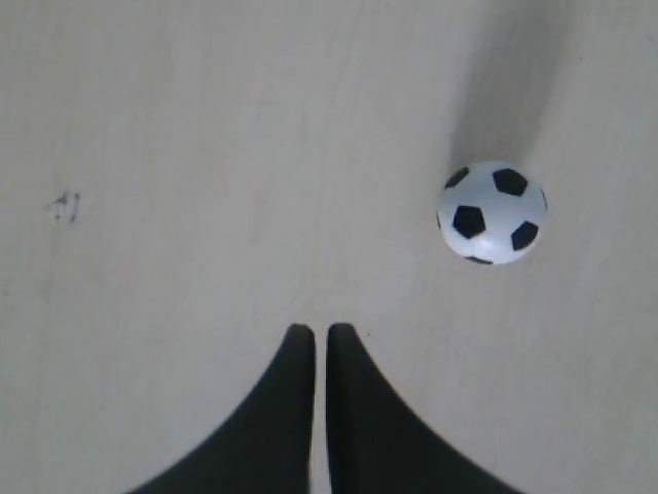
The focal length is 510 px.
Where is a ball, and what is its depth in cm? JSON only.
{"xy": [491, 210], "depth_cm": 15.8}
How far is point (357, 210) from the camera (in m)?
0.19
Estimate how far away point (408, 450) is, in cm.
7.0
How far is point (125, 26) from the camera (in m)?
0.17
